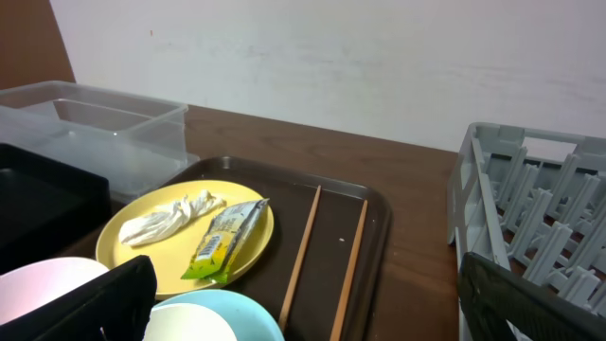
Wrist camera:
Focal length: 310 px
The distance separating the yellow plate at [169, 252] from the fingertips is 28cm.
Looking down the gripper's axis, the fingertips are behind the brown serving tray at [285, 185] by 33cm.
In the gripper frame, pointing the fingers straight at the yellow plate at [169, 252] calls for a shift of 14cm left and 15cm down.
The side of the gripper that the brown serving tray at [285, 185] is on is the left.
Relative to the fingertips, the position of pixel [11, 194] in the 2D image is higher.
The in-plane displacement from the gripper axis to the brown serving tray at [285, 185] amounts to 2cm left and 14cm down.
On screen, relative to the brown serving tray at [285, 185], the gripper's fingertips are lower.
